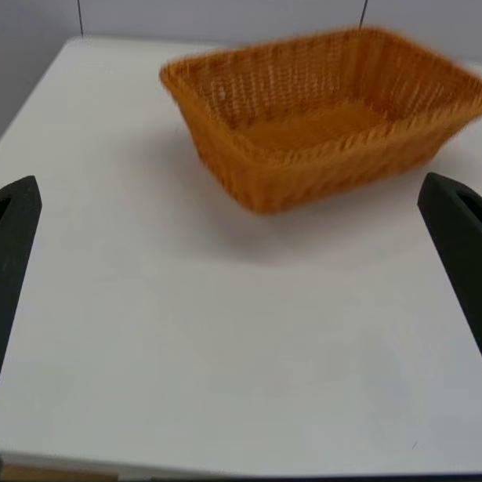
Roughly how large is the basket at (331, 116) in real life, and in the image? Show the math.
Actual size ≈ 28.9 cm
Opposite edges: (194, 145), (469, 72)
Size in the image = √((469 - 194)² + (145 - 72)²) = 285 px
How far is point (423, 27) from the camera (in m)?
0.715
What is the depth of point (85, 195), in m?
0.477
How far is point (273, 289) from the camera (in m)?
0.402
